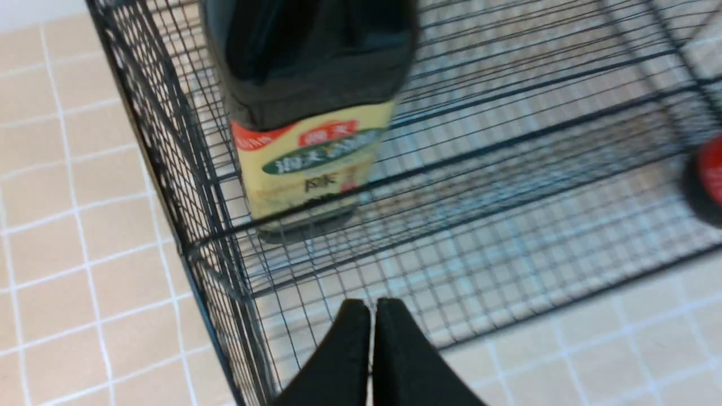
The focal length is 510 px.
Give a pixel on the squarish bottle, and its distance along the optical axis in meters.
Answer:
(311, 141), 0.189 meters

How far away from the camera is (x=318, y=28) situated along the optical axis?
0.143 metres

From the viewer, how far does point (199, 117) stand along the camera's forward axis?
371mm

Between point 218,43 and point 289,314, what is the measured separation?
0.718ft

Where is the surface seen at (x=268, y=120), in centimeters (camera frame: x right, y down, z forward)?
(-3.1, -2.9, 16.7)

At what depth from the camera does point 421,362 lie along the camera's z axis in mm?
86

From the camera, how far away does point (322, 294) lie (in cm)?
34.0

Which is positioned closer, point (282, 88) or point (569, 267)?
point (282, 88)

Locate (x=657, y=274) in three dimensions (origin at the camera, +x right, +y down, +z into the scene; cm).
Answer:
(20.5, 4.5, 35.6)

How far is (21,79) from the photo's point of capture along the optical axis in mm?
387

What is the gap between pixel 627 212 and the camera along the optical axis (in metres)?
0.373

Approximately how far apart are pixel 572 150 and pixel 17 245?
15.66 inches

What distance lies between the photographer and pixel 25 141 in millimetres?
370

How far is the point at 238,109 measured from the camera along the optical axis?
0.536ft

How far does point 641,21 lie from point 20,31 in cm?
50.5

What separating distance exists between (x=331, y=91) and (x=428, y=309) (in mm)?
218

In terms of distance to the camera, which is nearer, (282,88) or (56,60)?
(282,88)
